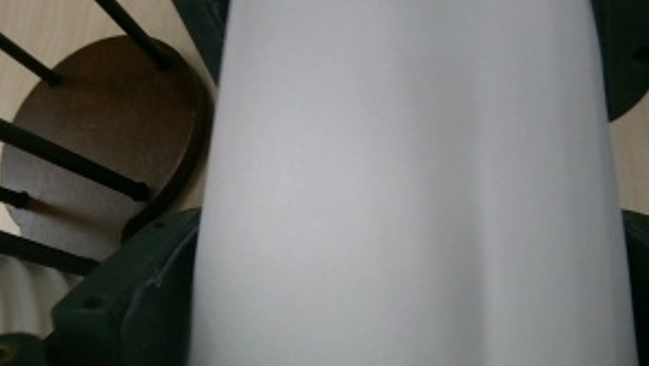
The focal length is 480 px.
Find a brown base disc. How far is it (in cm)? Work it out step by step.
Position in the image: (128, 110)
Opposite edges: (20, 227), (184, 62)
Size in the image = √((184 − 20)² + (227 − 62)²) = 233 px
Real size ≈ 10.5 cm
Depth = focal length × real size ÷ size in the image = 480 × 10.5 ÷ 233 = 21.6 cm
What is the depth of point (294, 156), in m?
0.060
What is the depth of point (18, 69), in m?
0.270
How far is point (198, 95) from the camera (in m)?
0.216
